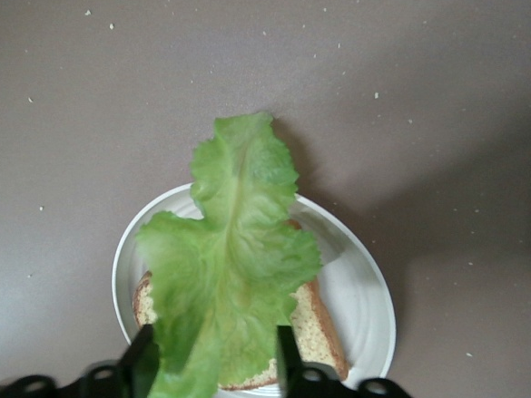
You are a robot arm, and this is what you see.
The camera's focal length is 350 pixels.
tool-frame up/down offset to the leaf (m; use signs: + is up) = +0.035
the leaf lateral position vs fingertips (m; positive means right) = +0.004
